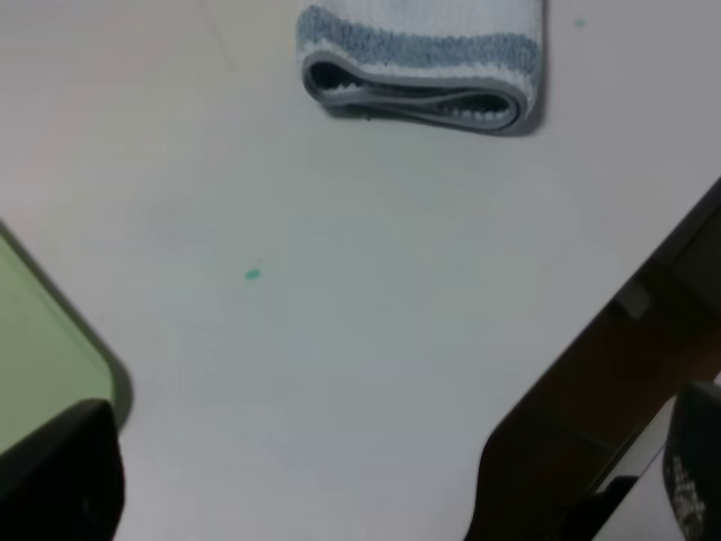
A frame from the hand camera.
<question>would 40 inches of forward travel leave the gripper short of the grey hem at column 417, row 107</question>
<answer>Nope.</answer>
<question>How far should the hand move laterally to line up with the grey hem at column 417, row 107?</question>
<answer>Right 1.3 inches.</answer>
